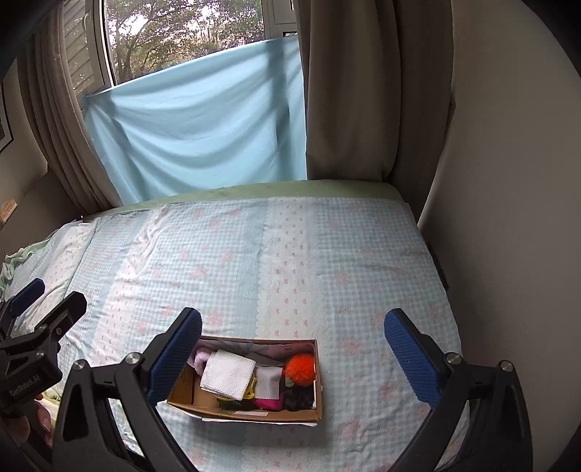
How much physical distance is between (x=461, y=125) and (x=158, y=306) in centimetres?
119.7

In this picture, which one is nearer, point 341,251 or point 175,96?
point 341,251

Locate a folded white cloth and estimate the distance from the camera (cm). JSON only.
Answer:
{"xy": [228, 374], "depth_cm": 39.5}

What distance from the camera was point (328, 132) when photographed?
77.0 cm

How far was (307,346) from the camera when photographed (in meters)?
0.434

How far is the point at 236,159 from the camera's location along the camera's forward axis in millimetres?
1070

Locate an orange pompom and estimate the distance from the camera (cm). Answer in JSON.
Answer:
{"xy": [300, 369], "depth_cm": 40.0}

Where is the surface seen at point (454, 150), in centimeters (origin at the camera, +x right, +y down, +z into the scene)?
(61.6, -36.5, 60.9)

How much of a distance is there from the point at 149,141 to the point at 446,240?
1.518 metres

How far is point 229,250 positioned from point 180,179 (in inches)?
29.05

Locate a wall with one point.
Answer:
(508, 182)

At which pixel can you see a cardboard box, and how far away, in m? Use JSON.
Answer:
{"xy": [189, 396], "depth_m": 0.400}

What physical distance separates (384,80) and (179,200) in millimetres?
983

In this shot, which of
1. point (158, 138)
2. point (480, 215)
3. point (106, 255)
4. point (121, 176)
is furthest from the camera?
point (121, 176)

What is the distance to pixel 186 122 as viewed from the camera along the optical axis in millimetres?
888

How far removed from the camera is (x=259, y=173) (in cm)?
114.3

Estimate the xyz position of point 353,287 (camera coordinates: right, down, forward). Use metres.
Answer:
(0.172, 0.107, 0.590)

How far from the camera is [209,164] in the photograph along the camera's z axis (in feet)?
3.551

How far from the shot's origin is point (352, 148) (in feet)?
2.629

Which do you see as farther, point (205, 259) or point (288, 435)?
point (205, 259)

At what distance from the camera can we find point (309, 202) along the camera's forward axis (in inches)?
32.25
